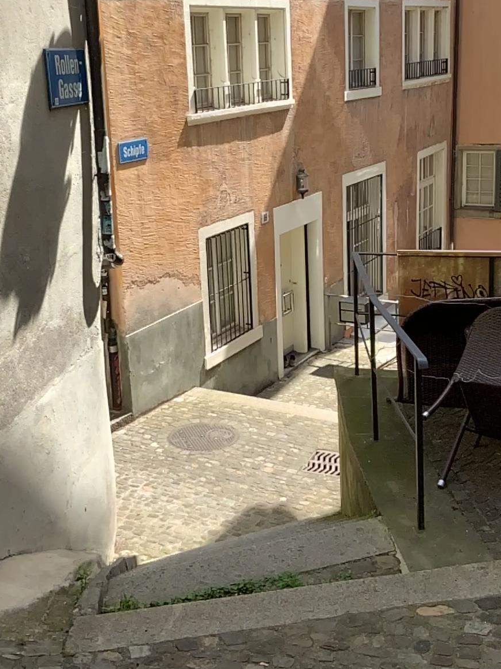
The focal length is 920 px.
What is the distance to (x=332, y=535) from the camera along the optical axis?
4.49 metres

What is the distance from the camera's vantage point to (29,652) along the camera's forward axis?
11.4 feet

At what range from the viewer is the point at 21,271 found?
4540 mm

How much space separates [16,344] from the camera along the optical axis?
4.54 metres

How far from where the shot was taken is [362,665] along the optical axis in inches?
132

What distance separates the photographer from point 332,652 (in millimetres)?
3446

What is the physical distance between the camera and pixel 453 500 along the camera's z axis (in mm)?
4941

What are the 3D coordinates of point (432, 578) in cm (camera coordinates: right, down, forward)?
(76, 102, 399)

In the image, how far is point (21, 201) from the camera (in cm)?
448

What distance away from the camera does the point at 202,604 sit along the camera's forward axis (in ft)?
12.8
